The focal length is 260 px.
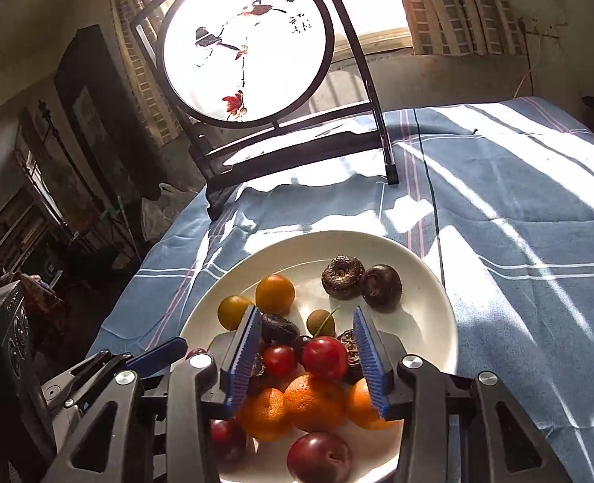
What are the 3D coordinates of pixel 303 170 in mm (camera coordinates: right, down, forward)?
(12, -136, 495)

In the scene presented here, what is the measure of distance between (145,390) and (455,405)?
4.00 inches

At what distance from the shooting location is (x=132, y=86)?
87.6 cm

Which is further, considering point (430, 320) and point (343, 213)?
point (343, 213)

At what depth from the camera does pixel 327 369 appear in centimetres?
15.2

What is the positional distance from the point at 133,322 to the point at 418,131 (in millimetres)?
617

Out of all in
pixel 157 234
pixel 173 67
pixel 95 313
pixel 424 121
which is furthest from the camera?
pixel 95 313

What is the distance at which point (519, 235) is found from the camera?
0.206 meters

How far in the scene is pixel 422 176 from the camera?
0.343 metres

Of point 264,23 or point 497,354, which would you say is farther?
point 264,23

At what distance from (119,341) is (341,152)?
48.7cm

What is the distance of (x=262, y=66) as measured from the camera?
1.162 ft

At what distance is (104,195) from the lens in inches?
62.71

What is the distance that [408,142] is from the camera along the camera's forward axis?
1.427ft

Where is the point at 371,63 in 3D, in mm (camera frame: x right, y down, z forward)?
(283, -703, 833)

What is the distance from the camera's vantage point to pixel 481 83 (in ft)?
2.169

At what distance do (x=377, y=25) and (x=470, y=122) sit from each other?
707mm

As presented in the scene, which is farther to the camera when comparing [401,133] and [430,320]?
[401,133]

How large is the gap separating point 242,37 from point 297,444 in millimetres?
496

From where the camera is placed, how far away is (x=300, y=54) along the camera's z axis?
0.336m

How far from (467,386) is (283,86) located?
17.35 inches

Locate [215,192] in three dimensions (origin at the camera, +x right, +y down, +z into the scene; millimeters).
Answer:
(-168, -100, 517)

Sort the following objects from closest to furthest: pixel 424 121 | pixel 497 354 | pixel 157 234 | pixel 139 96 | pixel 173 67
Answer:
pixel 497 354
pixel 173 67
pixel 424 121
pixel 139 96
pixel 157 234
